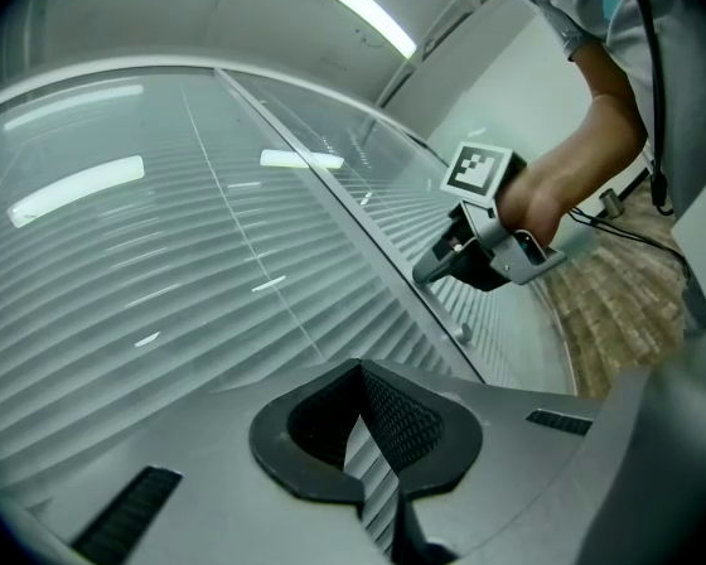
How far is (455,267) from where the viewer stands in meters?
0.218

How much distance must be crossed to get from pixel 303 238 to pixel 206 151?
0.263 m

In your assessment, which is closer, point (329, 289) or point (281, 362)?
point (281, 362)

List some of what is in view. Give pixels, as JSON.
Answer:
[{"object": "slats", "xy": [135, 275]}]

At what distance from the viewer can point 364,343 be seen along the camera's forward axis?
229mm

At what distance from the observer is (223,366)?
0.148 metres

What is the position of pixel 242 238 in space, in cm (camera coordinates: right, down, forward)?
(-14.0, -5.4, 21.7)

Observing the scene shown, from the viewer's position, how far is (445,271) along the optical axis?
22.6 centimetres

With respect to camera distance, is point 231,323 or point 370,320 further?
point 370,320

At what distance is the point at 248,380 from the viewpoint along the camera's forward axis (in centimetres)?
15.4

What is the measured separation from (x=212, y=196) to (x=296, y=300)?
20.1 cm

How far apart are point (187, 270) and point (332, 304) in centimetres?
17.2

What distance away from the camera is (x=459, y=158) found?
0.549ft

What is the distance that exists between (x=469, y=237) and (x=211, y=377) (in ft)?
0.952

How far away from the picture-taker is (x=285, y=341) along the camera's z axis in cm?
18.8

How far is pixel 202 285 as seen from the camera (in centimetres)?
16.9

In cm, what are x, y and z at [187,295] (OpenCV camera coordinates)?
(-16.7, 1.6, 15.7)

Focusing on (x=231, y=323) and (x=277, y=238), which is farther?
(x=277, y=238)
